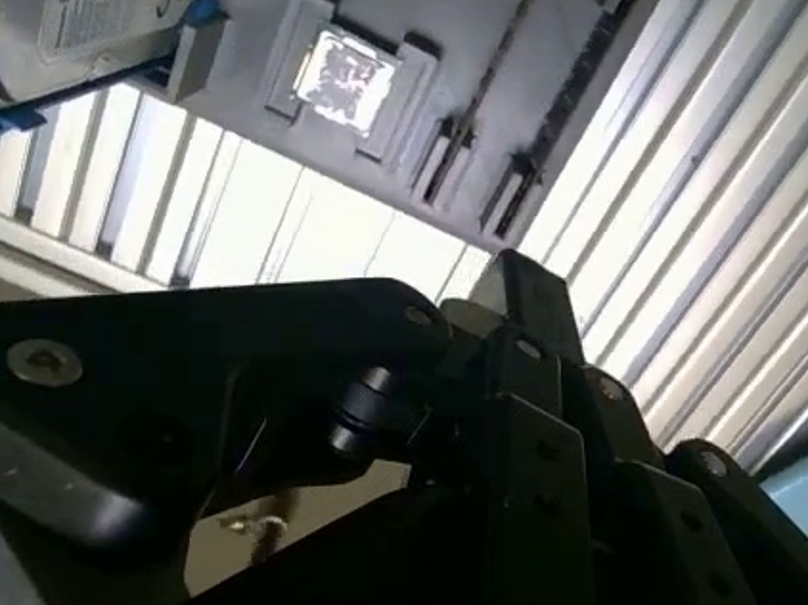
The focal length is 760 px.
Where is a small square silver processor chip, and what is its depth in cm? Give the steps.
Location: (345, 79)
Opposite edges: (304, 59), (383, 99)
Size in the image = √((383 - 304)² + (99 - 59)²) = 89 px
Physical size ≈ 3.6 cm
Depth = focal length · physical size / size in the image = 760 · 3.6 / 89 = 30.7 cm
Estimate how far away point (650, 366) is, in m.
0.411
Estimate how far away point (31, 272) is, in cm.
38.4
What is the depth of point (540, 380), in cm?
11.3
